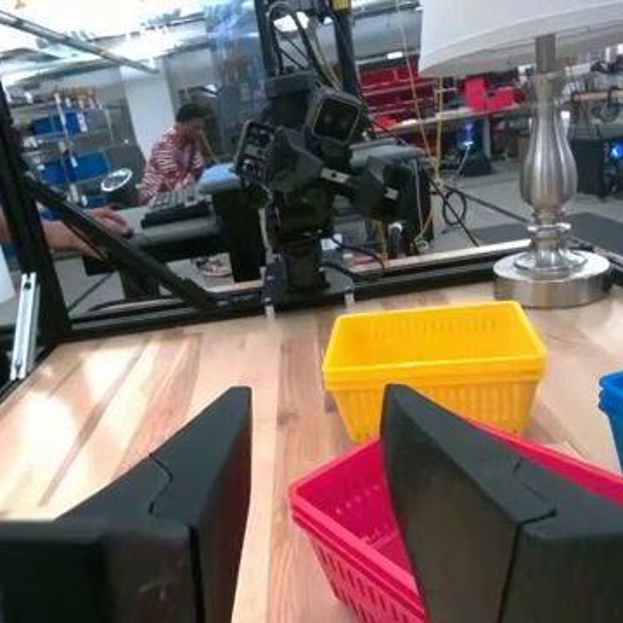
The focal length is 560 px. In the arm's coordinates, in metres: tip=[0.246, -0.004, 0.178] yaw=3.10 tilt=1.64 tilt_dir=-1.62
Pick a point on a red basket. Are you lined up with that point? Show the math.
Red basket: at (355, 500)
Going straight down, the gripper lands: below the picture
Offset right in the picture: about 0.018 m
Offset up in the picture: about 0.173 m
Picture right, in the arm's axes = (cos(yaw), sin(yaw)) = (cos(3.10), sin(3.10)) = (-0.999, 0.042)
Picture up, in the arm's axes = (-sin(yaw), cos(yaw)) = (-0.042, -0.999)
Move = offset right * picture right + offset up * picture up = 0.018 * (-0.999, 0.042) + 0.173 * (-0.042, -0.999) = (-0.025, -0.172) m
Target = tip + move = (0.246, -0.004) + (-0.025, -0.172) = (0.221, -0.176) m
Distance to move = sqrt((-0.025)^2 + (-0.172)^2) = 0.174 m
Lined up (within 0.02 m)? 0.174 >= 0.02, so no
